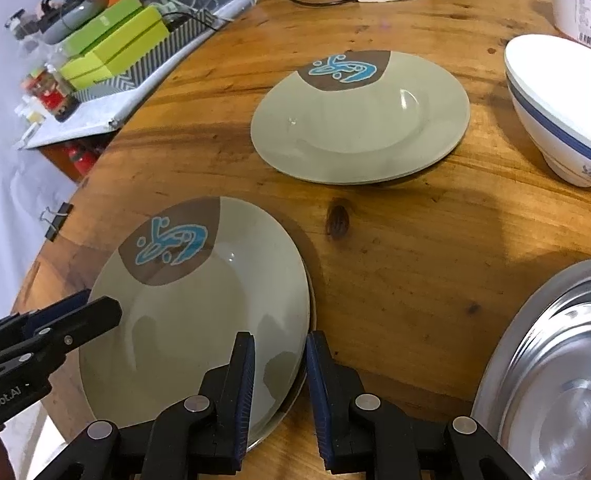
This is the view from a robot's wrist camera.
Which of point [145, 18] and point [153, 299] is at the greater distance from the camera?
Point [145, 18]
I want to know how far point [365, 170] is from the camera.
Approx. 167 millimeters
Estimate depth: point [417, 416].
Approx. 113 millimeters
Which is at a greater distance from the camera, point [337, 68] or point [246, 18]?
Point [246, 18]
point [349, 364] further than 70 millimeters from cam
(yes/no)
Yes
